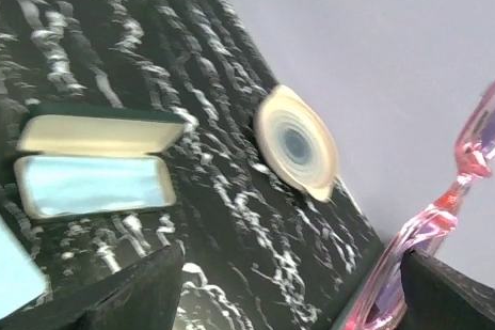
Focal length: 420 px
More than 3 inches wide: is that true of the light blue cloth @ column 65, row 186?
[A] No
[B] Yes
[A]
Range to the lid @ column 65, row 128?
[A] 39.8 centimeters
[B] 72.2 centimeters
[A]
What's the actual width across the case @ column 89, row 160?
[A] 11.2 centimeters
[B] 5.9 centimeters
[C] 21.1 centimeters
[A]
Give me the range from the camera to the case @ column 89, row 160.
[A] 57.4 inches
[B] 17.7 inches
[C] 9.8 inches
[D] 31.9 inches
[B]
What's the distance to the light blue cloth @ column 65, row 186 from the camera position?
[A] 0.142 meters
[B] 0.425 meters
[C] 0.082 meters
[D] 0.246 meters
[B]
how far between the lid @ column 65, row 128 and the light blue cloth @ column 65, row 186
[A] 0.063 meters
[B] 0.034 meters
[A]
